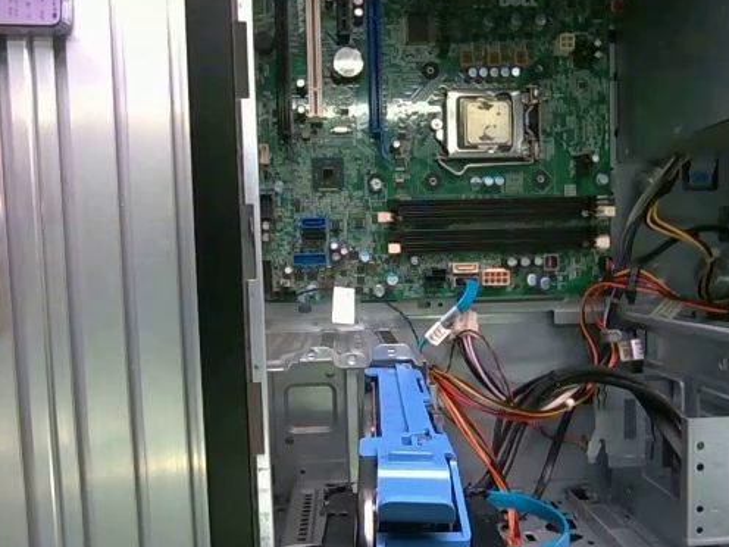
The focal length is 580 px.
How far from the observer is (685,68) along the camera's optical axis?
33.2cm

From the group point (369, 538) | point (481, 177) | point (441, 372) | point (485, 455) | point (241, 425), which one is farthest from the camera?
point (481, 177)

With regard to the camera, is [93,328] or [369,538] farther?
[93,328]

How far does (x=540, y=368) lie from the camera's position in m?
0.418

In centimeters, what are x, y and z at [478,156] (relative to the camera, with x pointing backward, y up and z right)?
(-39.7, 7.9, 7.7)

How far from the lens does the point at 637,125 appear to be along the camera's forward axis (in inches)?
15.33

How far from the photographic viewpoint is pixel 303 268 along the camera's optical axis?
1.296ft

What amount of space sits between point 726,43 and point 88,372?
0.438 m

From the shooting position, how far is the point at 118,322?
411mm

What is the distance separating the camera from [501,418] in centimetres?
36.9

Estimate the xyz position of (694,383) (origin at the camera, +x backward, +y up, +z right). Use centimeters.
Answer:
(-31.4, -6.0, 18.1)

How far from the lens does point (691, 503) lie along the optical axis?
263 mm

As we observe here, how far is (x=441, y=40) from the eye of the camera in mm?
397

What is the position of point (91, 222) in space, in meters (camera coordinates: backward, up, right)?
(-0.409, 0.035, -0.192)

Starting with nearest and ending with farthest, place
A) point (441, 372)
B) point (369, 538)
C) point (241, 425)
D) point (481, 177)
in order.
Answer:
point (369, 538) < point (241, 425) < point (441, 372) < point (481, 177)

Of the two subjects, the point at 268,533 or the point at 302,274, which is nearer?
the point at 268,533

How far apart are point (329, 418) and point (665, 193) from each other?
0.907 feet

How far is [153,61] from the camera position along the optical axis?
0.408 metres

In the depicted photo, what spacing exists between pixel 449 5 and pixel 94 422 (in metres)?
0.382

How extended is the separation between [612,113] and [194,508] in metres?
0.410

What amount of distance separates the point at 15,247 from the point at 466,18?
0.350m

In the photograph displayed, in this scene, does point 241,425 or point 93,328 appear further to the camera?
point 93,328

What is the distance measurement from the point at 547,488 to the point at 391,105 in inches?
11.68
